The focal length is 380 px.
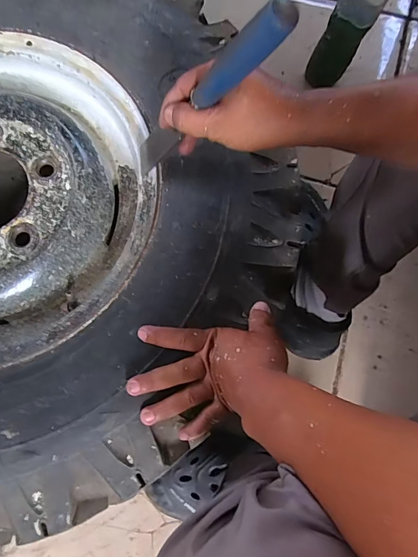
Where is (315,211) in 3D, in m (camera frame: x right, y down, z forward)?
(0.161, -0.106, 0.621)

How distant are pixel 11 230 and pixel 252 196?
297 millimetres

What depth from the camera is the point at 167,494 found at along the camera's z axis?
504mm

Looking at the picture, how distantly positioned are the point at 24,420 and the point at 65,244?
0.199 m

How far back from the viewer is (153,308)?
1.324 ft

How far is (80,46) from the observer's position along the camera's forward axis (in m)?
0.484

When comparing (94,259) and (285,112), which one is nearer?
(285,112)

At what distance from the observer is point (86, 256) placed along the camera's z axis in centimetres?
46.5

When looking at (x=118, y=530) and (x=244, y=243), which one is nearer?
(x=244, y=243)

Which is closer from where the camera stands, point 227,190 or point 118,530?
point 227,190

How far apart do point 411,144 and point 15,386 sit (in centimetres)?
41.3

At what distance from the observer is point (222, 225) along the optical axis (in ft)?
1.397

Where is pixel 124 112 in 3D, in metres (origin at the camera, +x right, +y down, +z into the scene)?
(-0.112, -0.217, 0.487)

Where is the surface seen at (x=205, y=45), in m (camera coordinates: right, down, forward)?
(-0.007, -0.294, 0.479)

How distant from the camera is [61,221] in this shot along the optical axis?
17.97 inches

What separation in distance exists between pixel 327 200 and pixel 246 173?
0.956 feet

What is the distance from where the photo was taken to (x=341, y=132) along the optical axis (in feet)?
1.029

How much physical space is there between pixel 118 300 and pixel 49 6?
0.399m

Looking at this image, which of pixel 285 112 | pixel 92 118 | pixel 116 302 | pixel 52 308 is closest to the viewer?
pixel 285 112

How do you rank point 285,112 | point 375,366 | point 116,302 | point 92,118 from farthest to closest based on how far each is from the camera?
point 375,366 → point 92,118 → point 116,302 → point 285,112

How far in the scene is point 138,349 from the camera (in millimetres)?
386

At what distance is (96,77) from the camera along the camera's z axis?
1.611ft

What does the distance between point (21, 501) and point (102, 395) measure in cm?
12.3
